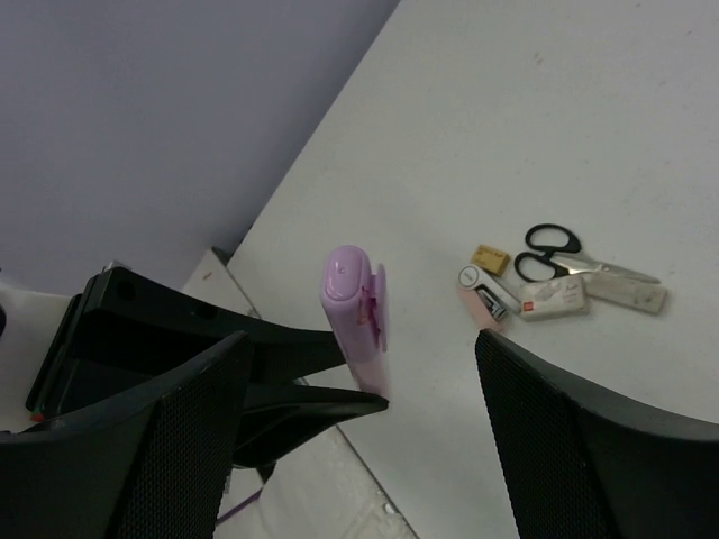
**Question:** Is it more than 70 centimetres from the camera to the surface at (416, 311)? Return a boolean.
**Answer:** False

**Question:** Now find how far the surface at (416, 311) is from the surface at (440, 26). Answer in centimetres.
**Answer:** About 40.7 centimetres apart.

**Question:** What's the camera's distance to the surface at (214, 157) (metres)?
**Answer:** It's roughly 0.693 metres from the lens.

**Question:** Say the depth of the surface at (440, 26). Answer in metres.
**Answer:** It's about 0.604 metres away.

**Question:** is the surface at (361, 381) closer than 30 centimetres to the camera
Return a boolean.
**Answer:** True

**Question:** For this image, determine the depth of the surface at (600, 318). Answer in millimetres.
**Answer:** Around 360 millimetres.

